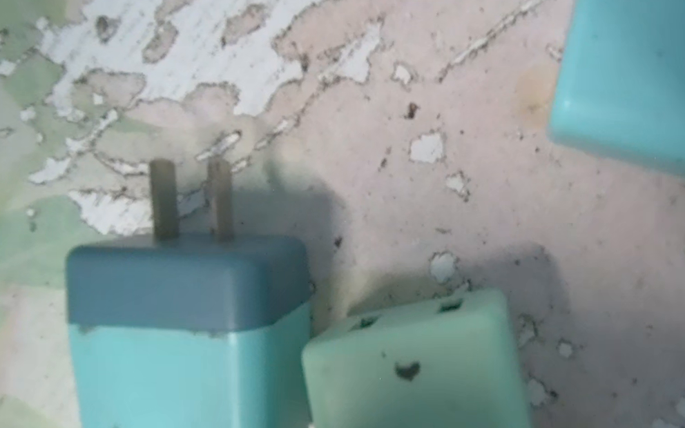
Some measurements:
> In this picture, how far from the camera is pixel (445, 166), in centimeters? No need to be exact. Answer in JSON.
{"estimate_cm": 10}
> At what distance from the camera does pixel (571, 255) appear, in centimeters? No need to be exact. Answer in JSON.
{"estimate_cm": 9}
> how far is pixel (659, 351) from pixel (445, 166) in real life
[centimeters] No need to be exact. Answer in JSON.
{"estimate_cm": 6}
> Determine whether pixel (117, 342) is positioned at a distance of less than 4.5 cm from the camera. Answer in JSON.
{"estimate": false}
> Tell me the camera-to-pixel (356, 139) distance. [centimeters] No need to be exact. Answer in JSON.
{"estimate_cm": 11}
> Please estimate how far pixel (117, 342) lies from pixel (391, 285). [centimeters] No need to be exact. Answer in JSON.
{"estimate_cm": 5}
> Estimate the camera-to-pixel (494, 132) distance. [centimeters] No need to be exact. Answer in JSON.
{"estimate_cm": 10}
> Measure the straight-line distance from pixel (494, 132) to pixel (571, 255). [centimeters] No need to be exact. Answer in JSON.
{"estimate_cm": 3}
